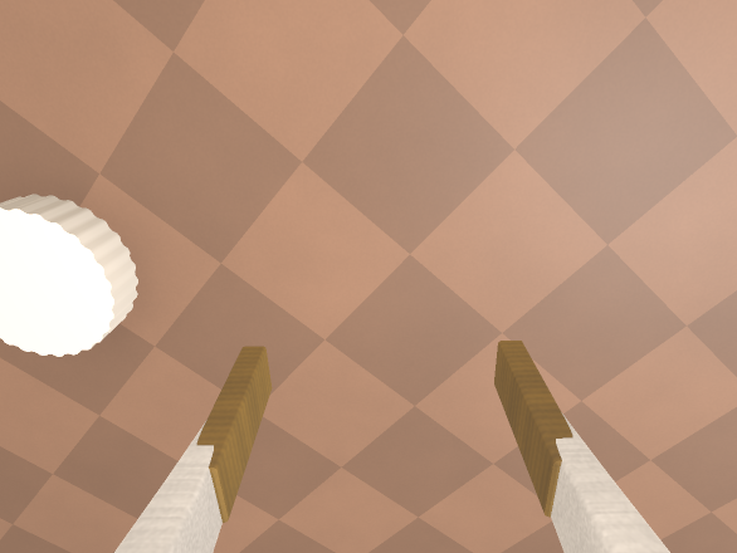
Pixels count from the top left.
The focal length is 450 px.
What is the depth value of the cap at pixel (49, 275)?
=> about 13.3 centimetres
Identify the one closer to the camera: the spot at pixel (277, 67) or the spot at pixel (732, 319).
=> the spot at pixel (277, 67)
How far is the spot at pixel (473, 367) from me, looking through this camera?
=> about 15.8 centimetres
